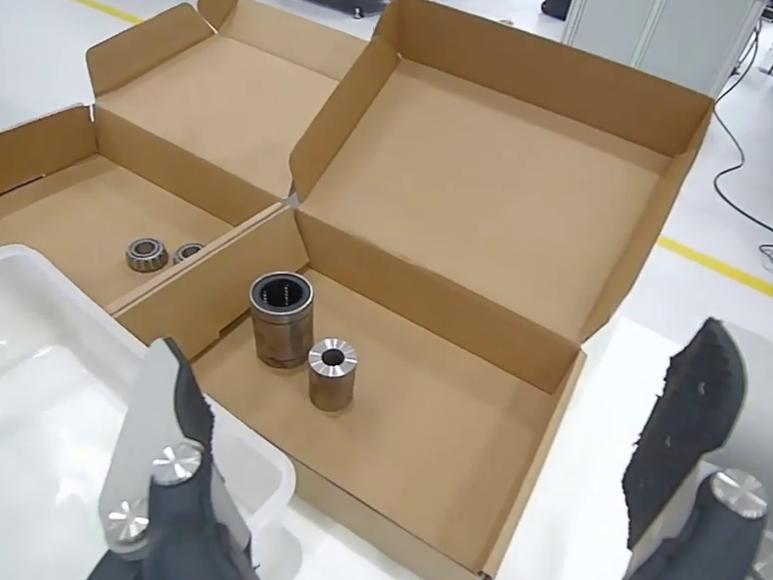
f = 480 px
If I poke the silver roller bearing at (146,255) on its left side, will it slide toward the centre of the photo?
yes
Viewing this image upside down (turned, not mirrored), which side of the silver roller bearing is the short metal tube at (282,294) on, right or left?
left
